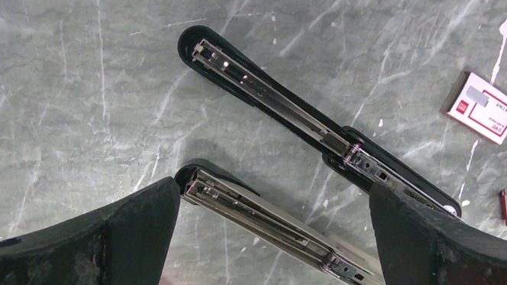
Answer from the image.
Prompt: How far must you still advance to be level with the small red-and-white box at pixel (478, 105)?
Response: Around 12.3 centimeters.

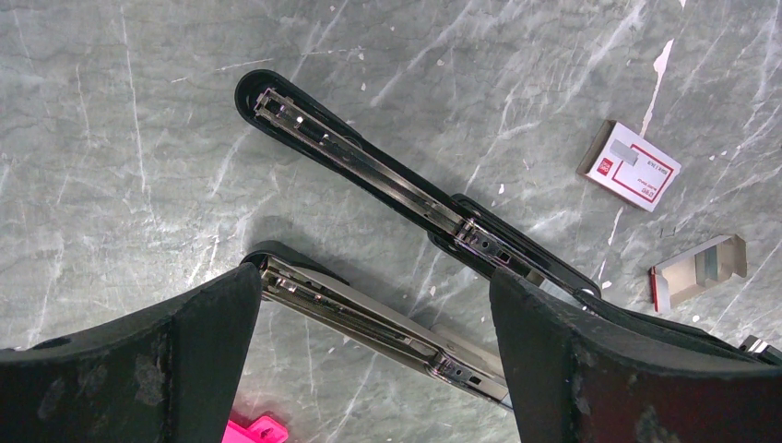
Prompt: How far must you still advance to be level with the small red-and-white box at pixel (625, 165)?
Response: Around 12.0 centimeters.

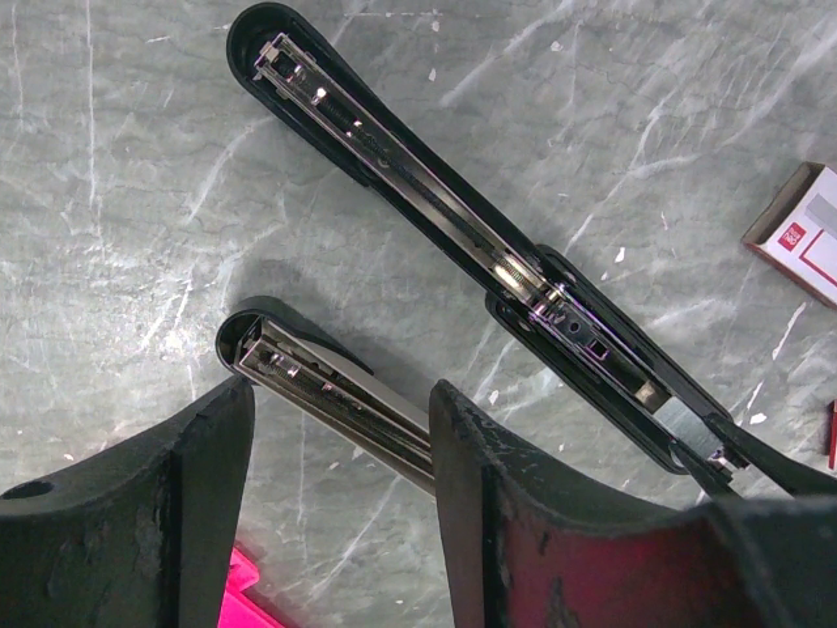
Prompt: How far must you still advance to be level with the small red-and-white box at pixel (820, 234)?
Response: Around 9.7 centimeters.

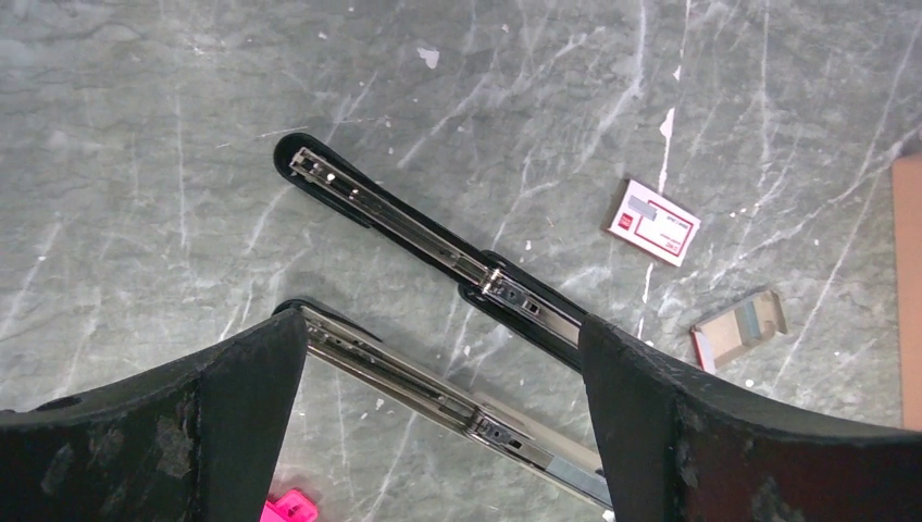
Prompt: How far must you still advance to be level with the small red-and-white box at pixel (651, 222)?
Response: Around 15.3 centimeters.

